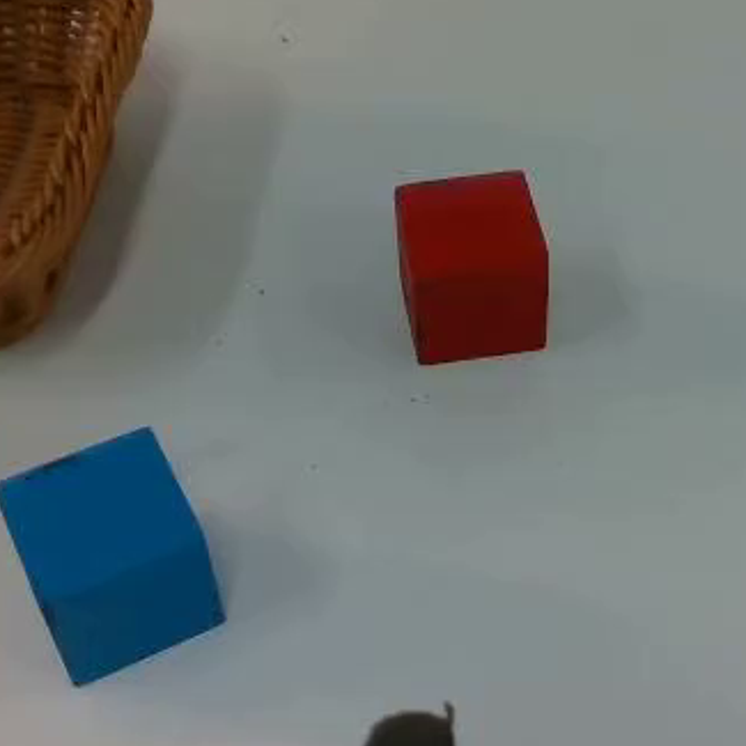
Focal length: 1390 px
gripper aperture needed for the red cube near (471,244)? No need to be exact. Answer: It's about 5 cm across.
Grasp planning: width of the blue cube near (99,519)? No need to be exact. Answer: About 5 cm.
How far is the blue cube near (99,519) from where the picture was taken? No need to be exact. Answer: Around 41 cm.
